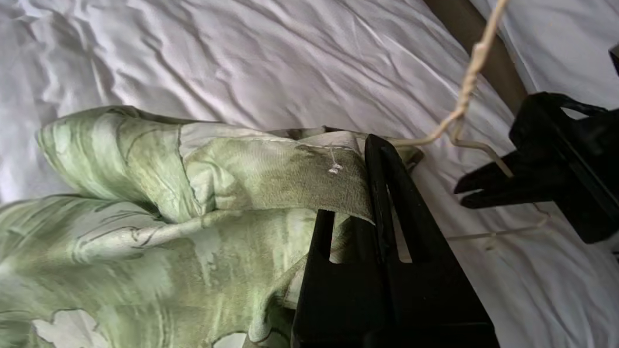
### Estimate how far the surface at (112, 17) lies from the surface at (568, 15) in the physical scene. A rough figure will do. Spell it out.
one hundred two centimetres

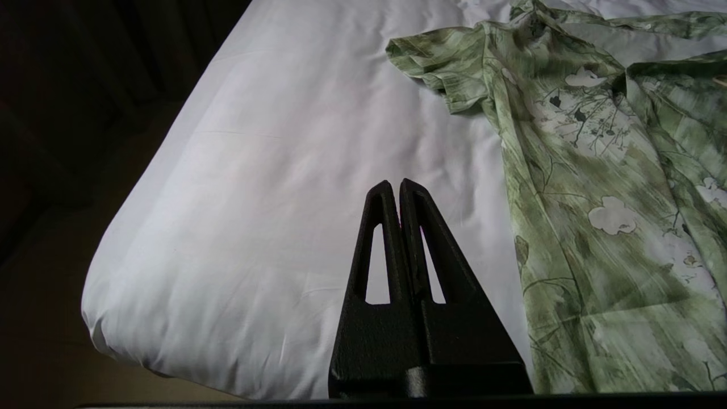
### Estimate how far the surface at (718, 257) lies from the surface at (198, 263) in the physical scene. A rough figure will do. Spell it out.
forty-four centimetres

